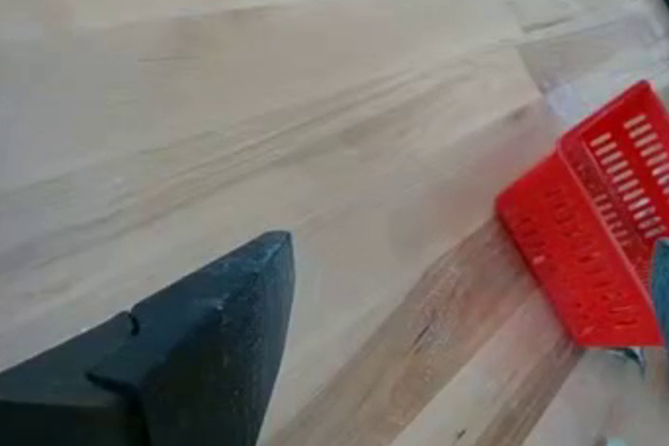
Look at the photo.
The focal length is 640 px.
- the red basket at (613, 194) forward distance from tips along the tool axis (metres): 0.289
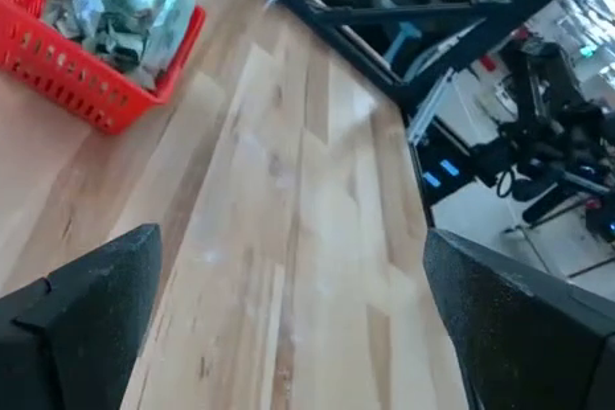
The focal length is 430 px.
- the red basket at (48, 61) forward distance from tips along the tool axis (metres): 0.163
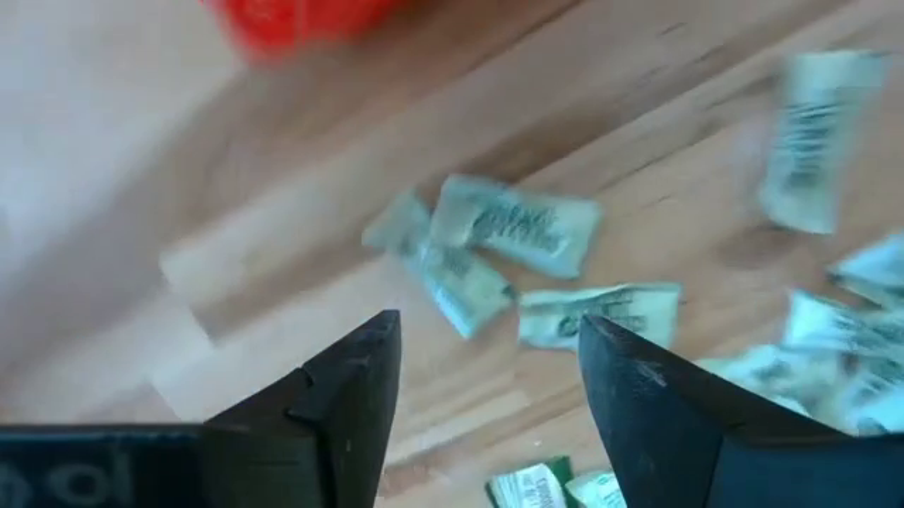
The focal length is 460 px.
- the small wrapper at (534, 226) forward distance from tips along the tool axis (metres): 0.074
